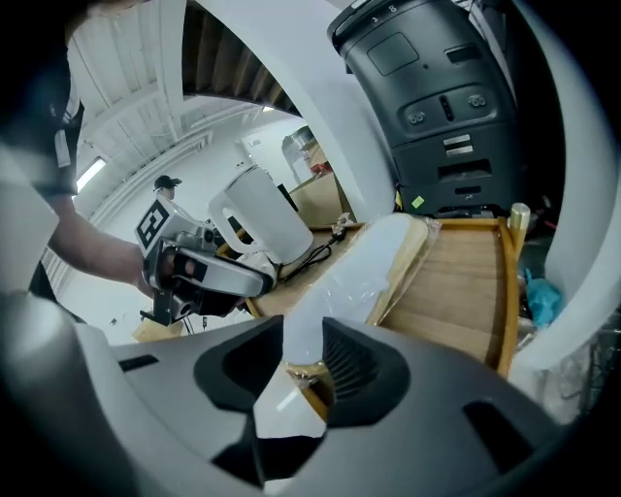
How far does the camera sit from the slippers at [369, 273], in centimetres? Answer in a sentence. The estimated depth of the slippers at [369, 273] from the camera is 16.2 centimetres.
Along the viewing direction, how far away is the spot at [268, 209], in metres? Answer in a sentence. Relative to the camera, the spot at [268, 209] sits at a depth of 0.341 metres.
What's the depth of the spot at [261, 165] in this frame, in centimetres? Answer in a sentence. The camera sees the spot at [261, 165] at a depth of 287.5 centimetres.
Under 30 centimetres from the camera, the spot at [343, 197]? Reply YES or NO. NO
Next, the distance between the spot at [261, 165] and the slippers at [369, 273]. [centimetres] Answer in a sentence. Going straight from the spot at [261, 165] to the slippers at [369, 273] covers 343.7 centimetres.
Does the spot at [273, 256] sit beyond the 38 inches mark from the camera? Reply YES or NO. NO
